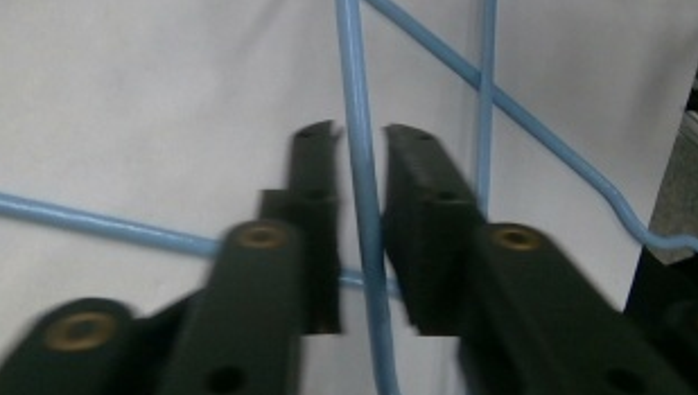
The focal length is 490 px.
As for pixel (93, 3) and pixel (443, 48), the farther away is pixel (443, 48).
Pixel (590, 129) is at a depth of eighteen centimetres.
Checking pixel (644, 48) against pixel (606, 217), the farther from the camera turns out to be pixel (644, 48).
